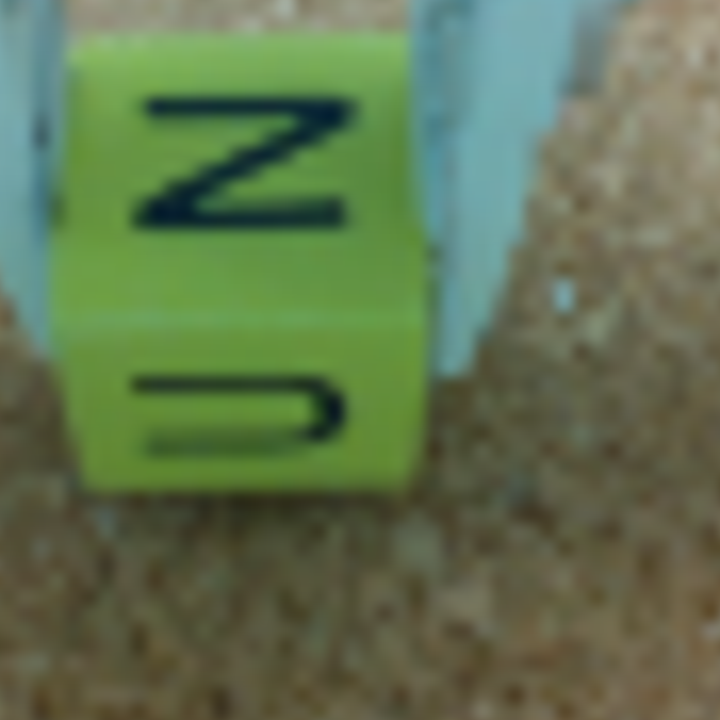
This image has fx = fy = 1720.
Please verify whether the lens is less than 3 inches from the point at 613,679. Answer yes or no. no
Could you estimate how far the point at 122,482 is from the camera (inches)? roughly 7 inches
How much distance lies between the point at 122,482 and the point at 335,564, point to point (inches)? roughly 1 inch
What's the 3D distance the point at 613,679 to the point at 139,73 (inches)? roughly 3 inches
What's the depth to the point at 351,171 (inches)? roughly 7 inches
